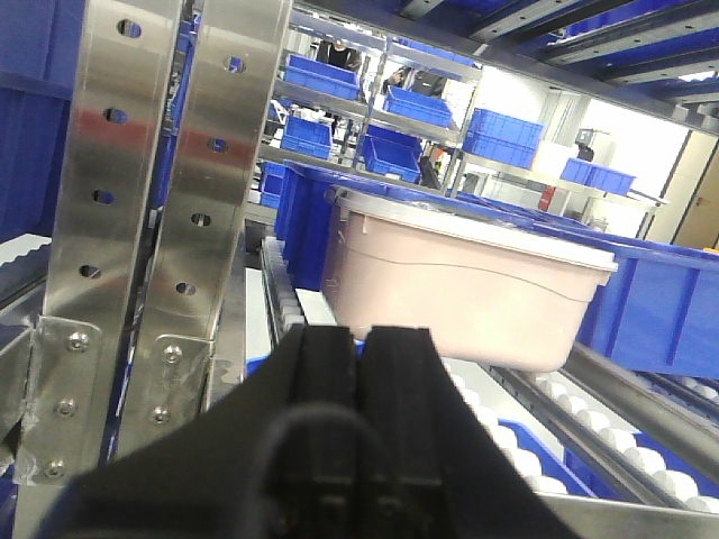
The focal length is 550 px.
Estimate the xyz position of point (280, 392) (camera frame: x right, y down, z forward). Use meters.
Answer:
(-0.011, 0.024, 0.090)

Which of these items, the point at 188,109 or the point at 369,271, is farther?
the point at 369,271

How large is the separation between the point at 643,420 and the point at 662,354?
212 millimetres

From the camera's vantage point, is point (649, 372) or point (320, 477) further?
point (649, 372)

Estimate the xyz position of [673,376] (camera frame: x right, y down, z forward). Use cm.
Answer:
(49.2, 20.0, 84.3)

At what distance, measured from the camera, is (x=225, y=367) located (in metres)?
0.350

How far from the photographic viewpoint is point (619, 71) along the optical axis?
1.074 meters

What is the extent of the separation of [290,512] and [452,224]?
1.603 feet

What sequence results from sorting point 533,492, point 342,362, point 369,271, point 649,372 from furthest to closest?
point 649,372, point 369,271, point 342,362, point 533,492

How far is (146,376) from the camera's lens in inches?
15.38

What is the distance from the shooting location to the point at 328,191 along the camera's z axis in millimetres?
733

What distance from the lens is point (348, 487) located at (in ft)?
0.240

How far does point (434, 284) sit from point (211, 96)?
1.032 ft

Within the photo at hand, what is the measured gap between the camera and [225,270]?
0.373 m

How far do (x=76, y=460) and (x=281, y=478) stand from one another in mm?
384

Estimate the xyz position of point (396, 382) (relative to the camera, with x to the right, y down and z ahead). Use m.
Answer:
(0.008, 0.023, 0.094)

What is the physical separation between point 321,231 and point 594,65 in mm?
682

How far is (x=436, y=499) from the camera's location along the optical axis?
0.226 ft

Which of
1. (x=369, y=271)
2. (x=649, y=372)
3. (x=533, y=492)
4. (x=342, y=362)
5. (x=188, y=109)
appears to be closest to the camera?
(x=533, y=492)

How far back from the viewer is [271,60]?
32.9cm

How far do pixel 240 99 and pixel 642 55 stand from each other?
3.022ft

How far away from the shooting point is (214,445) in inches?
2.82

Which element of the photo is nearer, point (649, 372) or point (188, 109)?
point (188, 109)
